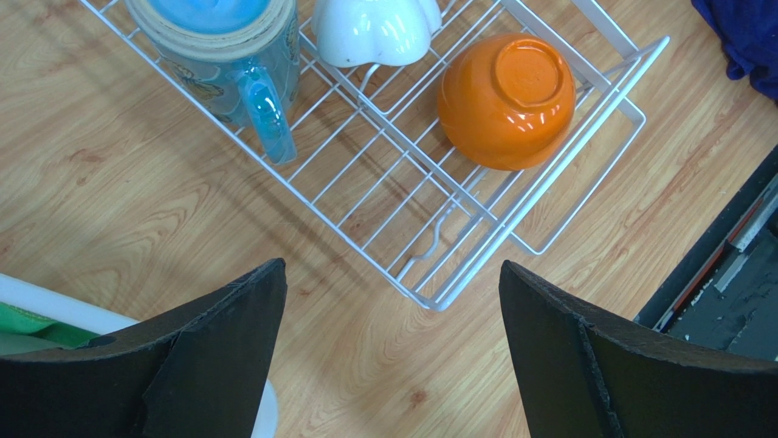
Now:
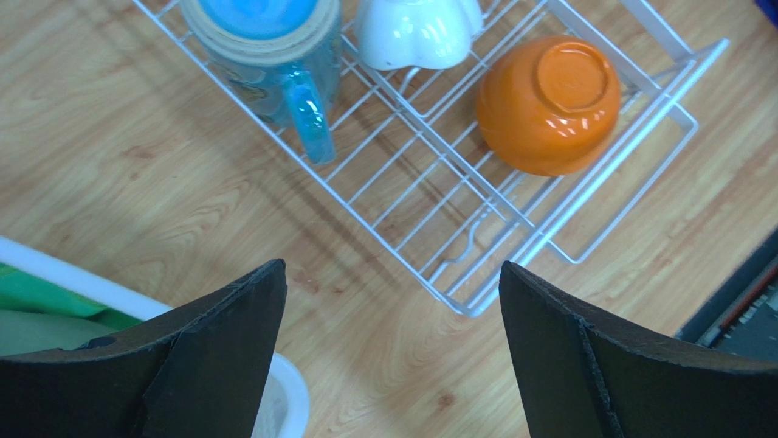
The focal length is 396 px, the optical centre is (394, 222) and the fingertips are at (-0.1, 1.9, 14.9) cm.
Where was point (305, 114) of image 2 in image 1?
[263, 112]
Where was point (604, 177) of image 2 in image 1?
[561, 170]
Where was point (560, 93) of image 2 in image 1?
[518, 89]
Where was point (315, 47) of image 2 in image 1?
[270, 42]
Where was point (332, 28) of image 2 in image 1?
[287, 23]
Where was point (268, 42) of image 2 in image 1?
[220, 37]
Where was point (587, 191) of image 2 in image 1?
[545, 184]
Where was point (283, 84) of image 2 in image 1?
[239, 81]
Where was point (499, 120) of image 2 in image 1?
[460, 116]
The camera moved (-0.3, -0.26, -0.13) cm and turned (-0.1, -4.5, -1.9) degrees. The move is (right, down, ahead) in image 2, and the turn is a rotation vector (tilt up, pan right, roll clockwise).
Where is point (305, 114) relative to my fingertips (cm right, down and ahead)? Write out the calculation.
Same point in image 1: (263, 112)
Lens distortion: small
Corrected for the turn = (263, 112) rotated by (0.1, 4.5, 1.9) degrees = (300, 110)
Shift in x = 300 - 305 = -5 px, too small to triangulate
Depth ≈ 22.6 cm
Right of the camera = (x - centre x) × depth / focal length = (305 - 394) × 22.6 / 396 = -5.1 cm
Down from the camera = (y - centre y) × depth / focal length = (114 - 222) × 22.6 / 396 = -6.2 cm
From the fingertips = (right, down, depth) - fingertips = (-5.1, -6.2, 22.6) - (-0.1, 1.9, 14.9) = (-5.0, -8.1, 7.7) cm
Between the fingers? no
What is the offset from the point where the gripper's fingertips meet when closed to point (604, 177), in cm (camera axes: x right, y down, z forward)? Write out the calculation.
Same point in image 1: (561, 170)
Lens distortion: small
Corrected for the turn = (561, 170) rotated by (0.1, 4.5, 1.9) degrees = (601, 174)
Shift in x = 601 - 604 = -3 px, too small to triangulate
Depth ≈ 23.8 cm
Right of the camera = (x - centre x) × depth / focal length = (604 - 394) × 23.8 / 396 = 12.6 cm
Down from the camera = (y - centre y) × depth / focal length = (177 - 222) × 23.8 / 396 = -2.7 cm
From the fingertips = (right, down, depth) - fingertips = (12.6, -2.7, 23.8) - (-0.1, 1.9, 14.9) = (12.7, -4.6, 8.9) cm
Between the fingers? no
